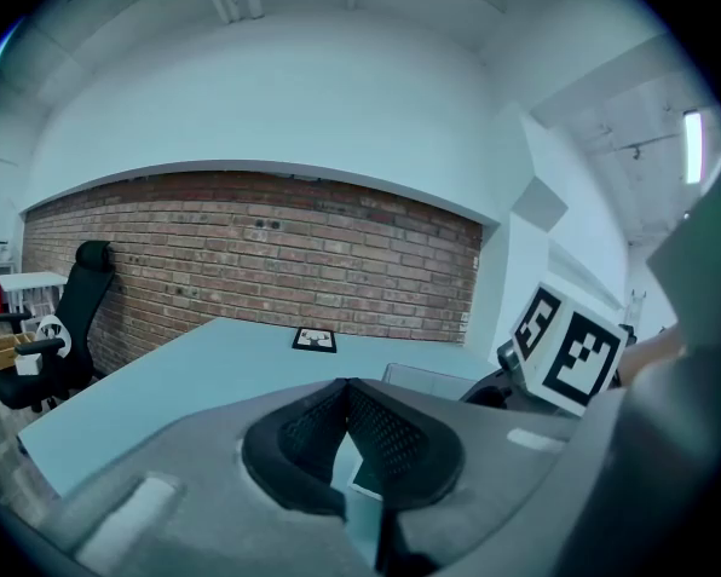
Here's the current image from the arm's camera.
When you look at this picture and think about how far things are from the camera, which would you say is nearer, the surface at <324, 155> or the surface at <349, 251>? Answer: The surface at <324, 155>.
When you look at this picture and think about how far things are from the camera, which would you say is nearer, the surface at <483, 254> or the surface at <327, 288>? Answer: The surface at <327, 288>.
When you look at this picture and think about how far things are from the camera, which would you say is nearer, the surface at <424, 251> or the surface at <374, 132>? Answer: The surface at <374, 132>.
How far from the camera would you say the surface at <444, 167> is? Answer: Approximately 701 mm.
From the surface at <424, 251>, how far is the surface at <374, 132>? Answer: Approximately 574 mm.
